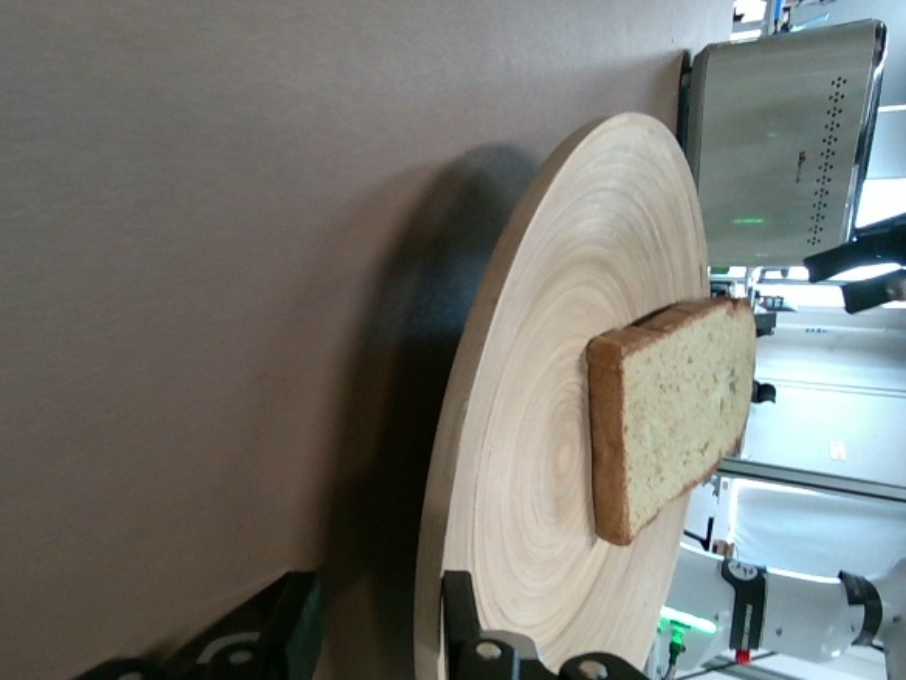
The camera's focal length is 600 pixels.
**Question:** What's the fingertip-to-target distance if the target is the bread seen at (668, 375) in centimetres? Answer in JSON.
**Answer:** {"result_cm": 23.3}

